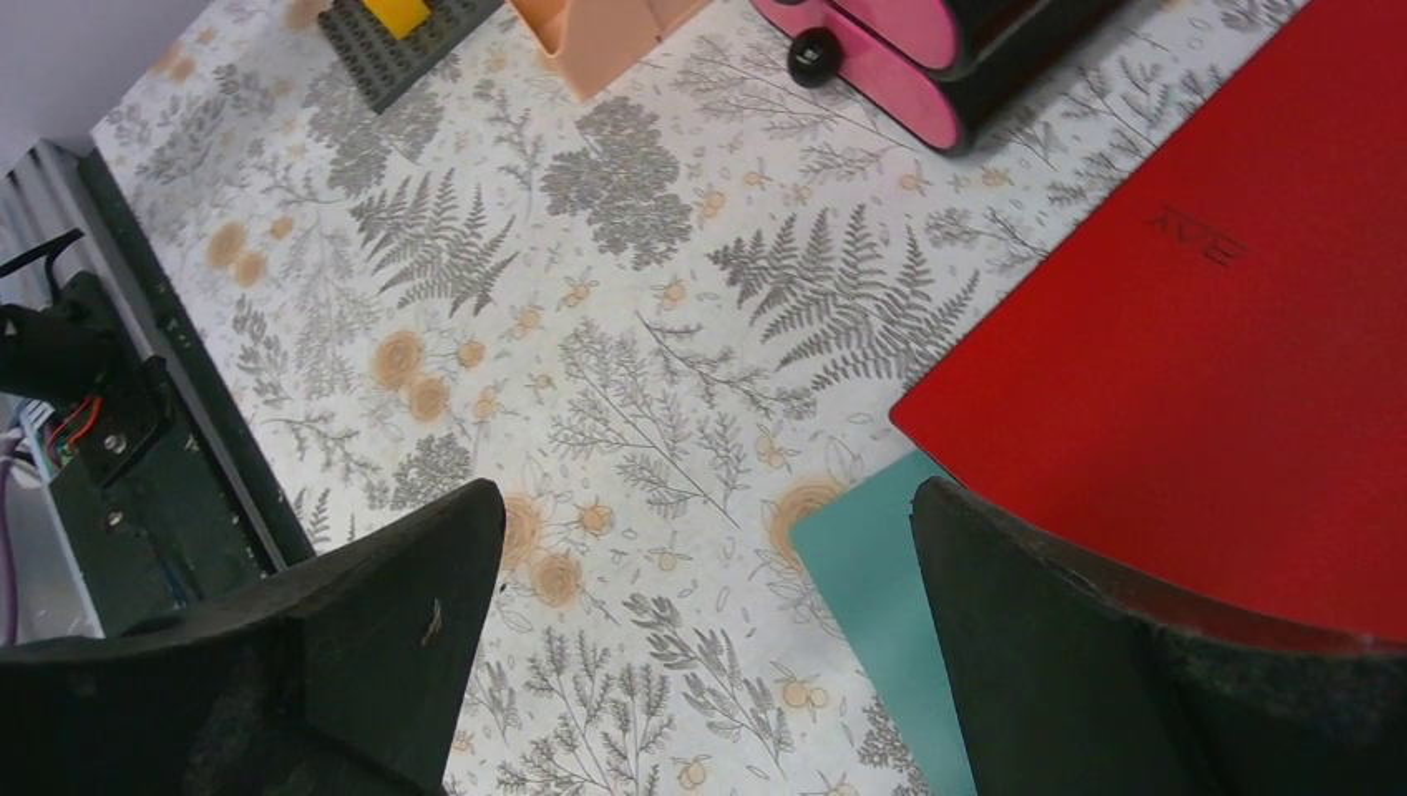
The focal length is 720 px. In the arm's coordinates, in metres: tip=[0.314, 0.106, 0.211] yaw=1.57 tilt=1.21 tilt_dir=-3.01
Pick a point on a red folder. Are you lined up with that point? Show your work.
Red folder: at (1165, 405)
Where the gripper would land, going straight down: (851, 572)
Gap right in the picture ≈ 0.138 m
Gap up in the picture ≈ 0.064 m
Picture right, in the arm's axes = (cos(yaw), sin(yaw)) = (cos(1.57), sin(1.57)) = (0.001, 1.000)
Picture up, in the arm's axes = (-sin(yaw), cos(yaw)) = (-1.000, 0.001)
Move = gap right × picture right + gap up × picture up = 0.138 × (0.001, 1.000) + 0.064 × (-1.000, 0.001) = (-0.064, 0.138) m
New position = tip + move = (0.314, 0.106) + (-0.064, 0.138) = (0.250, 0.244) m
Length of the move = √((-0.064)² + 0.138²) = 0.152 m
Lined up (within 0.02 m)? 0.152 ≥ 0.02, so no
